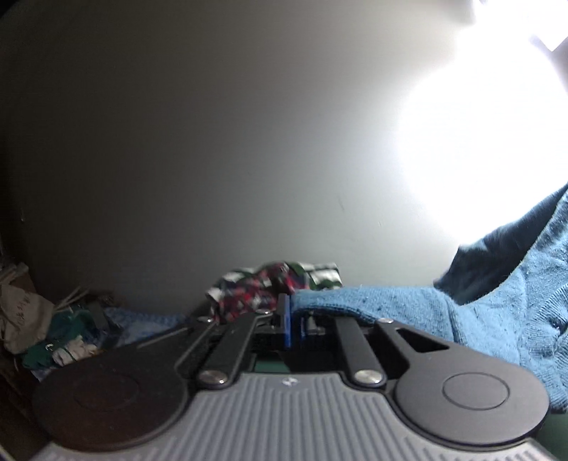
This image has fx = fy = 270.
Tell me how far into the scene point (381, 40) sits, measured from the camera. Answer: Point (381, 40) sits about 16.8 inches away.
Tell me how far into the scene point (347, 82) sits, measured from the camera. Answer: Point (347, 82) sits about 18.8 inches away.
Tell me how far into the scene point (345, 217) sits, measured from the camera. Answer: Point (345, 217) sits about 22.4 inches away.
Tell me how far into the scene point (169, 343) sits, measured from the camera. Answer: Point (169, 343) sits about 3.0 inches away.
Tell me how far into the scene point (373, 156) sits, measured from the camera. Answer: Point (373, 156) sits about 20.3 inches away.
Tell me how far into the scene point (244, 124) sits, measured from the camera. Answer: Point (244, 124) sits about 21.7 inches away.
